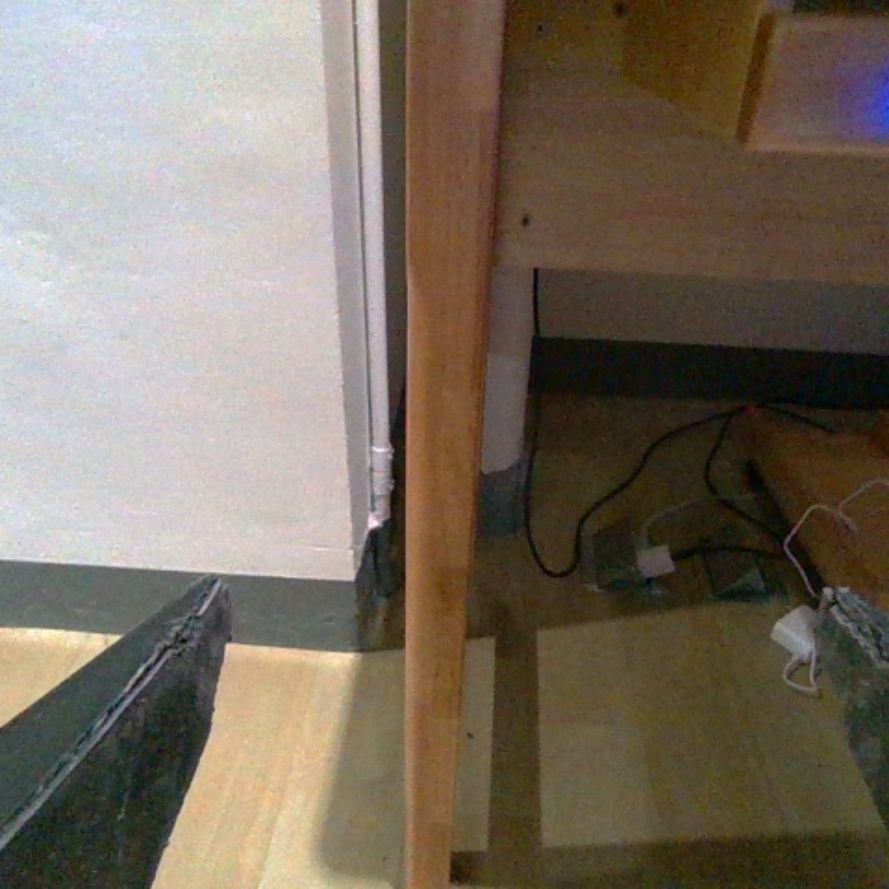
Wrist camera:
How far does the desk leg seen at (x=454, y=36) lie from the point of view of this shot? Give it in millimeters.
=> ~282mm
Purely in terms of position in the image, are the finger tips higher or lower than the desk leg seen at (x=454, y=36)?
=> lower
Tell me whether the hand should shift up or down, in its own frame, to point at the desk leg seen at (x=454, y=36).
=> up
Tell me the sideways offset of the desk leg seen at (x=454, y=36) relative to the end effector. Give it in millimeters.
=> 9mm left
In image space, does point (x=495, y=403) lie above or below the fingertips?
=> above
